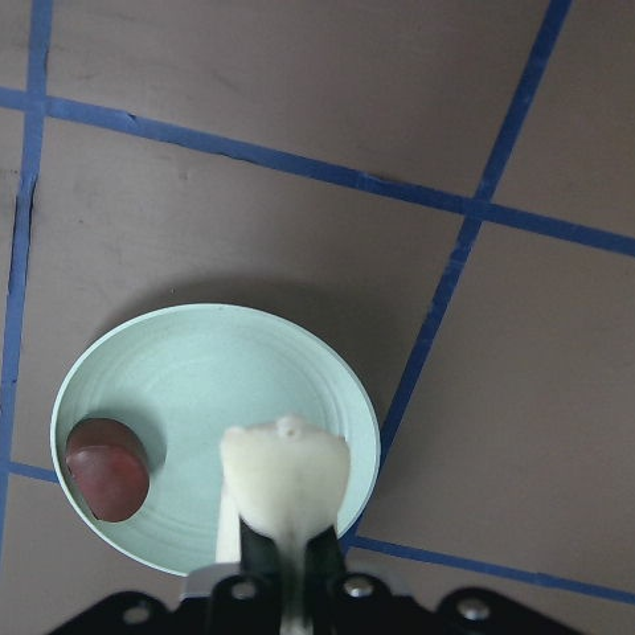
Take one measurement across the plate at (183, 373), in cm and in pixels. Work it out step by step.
True size ≈ 19.4 cm
Edges: (57, 472), (364, 391)
Size in the image = √((364 − 57)² + (472 − 391)²) = 318 px
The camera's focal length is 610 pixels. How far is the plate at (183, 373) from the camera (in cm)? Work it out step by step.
Depth = focal length × true size / size in the image = 610 × 19.4 / 318 = 37.2 cm
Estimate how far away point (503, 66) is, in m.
0.299
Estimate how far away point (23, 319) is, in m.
0.368
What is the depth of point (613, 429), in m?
0.376
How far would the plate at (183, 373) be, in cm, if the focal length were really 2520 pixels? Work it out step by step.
Depth = focal length × true size / size in the image = 2520 × 19.4 / 318 = 153.7 cm
